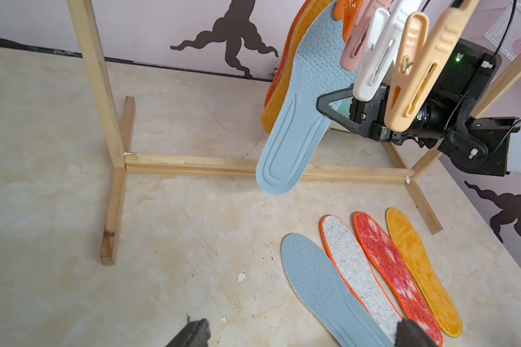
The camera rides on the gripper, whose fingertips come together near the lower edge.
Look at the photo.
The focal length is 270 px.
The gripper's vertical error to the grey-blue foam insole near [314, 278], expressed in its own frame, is 21.9 centimetres down.
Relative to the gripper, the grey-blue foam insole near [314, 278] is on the right.
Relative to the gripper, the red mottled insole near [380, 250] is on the right.
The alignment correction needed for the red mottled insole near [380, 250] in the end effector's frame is 15.5 centimetres right and 23.8 centimetres down.
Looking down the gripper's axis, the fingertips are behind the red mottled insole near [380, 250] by 33.0 centimetres.
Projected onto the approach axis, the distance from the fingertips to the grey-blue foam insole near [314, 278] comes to 24.4 centimetres.
